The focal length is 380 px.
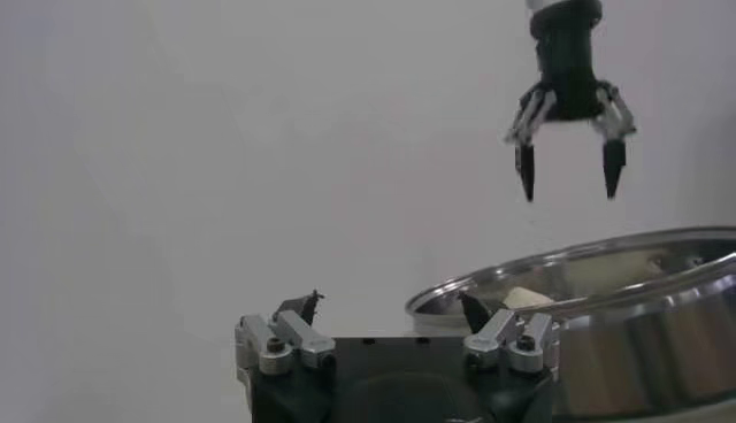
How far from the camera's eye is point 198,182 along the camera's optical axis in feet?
1.854

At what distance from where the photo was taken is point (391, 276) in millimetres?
627

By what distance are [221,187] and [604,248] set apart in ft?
1.710

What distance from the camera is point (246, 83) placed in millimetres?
588

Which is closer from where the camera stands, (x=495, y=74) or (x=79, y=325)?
(x=79, y=325)

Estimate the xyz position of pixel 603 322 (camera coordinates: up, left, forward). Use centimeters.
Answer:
(-6.5, -13.8, 22.3)

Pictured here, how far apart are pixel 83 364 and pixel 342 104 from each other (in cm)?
53.7

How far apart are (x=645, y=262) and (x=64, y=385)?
2.456 feet

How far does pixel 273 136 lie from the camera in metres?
0.594

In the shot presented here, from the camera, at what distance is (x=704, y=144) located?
2.576 feet

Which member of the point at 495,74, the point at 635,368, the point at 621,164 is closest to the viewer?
the point at 635,368

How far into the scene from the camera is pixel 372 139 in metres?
0.630

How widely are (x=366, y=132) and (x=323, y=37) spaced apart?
172mm

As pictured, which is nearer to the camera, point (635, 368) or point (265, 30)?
point (635, 368)

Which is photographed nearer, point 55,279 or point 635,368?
point 635,368

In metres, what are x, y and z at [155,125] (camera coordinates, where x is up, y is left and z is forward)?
(0.129, 0.317, 0.555)

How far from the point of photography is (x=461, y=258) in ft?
2.151

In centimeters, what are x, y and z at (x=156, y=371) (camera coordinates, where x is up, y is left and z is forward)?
(-23.0, 30.9, 54.4)

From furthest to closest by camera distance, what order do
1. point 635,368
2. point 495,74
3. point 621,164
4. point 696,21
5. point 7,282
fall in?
1. point 696,21
2. point 495,74
3. point 7,282
4. point 621,164
5. point 635,368

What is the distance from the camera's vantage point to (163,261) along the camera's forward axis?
0.551m

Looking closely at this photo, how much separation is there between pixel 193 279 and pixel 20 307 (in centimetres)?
21.9

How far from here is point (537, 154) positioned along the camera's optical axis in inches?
27.69

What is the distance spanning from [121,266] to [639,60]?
1020mm
